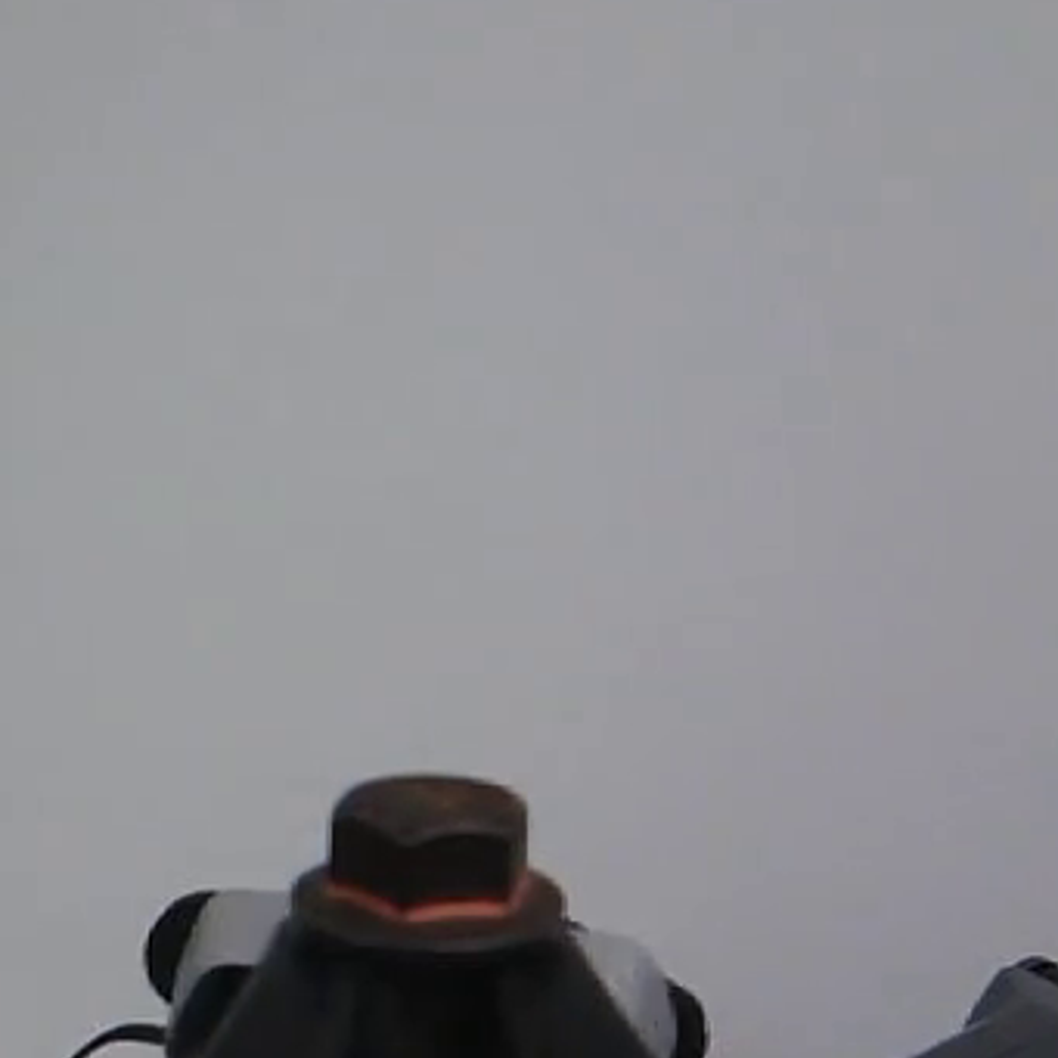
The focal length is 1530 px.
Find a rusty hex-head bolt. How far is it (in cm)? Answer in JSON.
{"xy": [429, 845], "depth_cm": 10.3}
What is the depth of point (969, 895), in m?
0.57
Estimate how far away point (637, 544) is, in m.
0.55
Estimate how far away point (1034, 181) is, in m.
0.51
